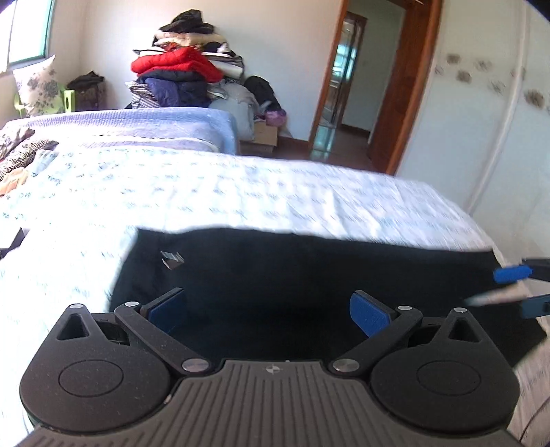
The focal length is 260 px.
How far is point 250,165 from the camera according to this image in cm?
66.3

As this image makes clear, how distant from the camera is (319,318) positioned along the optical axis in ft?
1.00

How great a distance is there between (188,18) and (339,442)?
7.982 feet

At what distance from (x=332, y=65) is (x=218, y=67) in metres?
1.24

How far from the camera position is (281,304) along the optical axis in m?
0.31

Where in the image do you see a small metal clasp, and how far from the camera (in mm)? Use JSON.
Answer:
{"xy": [172, 260], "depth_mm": 329}

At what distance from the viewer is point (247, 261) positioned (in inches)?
13.86

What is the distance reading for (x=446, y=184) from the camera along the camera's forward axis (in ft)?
3.84

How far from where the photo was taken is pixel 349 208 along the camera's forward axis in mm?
564

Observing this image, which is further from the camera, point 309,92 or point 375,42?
point 375,42

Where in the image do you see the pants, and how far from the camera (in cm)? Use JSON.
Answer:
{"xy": [292, 275], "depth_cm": 34.8}

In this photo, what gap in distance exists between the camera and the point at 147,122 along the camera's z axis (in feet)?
3.21

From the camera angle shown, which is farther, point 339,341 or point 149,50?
point 149,50

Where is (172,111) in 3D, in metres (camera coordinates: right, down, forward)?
(-0.440, -0.522, 1.000)

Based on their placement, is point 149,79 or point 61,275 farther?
point 149,79

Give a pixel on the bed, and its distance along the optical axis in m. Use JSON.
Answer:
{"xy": [213, 193], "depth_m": 0.519}

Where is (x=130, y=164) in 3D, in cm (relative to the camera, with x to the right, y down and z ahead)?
(-35.9, -16.3, 57.0)

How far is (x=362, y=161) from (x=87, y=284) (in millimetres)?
2851

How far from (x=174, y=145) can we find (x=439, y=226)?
0.86m

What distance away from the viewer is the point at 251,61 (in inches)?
81.59
